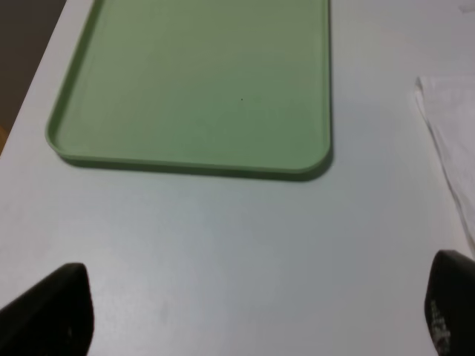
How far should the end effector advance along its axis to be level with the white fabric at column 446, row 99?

28.9 centimetres more.

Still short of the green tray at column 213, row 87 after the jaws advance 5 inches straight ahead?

Yes.

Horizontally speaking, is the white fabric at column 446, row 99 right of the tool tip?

Yes.

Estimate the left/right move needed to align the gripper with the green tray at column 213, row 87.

From here, 2.7 centimetres left.

